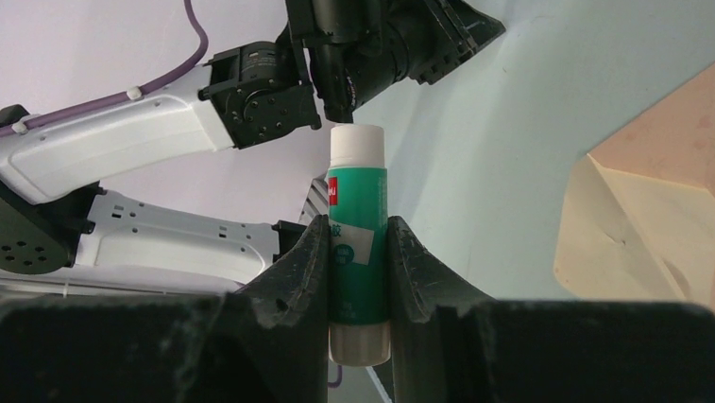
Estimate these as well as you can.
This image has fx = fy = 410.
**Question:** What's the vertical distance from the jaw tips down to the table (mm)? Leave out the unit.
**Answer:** 230

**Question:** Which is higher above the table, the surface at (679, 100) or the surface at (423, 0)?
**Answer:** surface at (423, 0)

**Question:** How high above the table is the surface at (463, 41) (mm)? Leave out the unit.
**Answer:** 90

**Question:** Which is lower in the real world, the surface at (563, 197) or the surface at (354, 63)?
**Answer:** surface at (563, 197)

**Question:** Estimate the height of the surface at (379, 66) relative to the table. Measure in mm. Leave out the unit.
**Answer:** 162

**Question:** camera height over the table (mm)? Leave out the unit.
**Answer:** 302

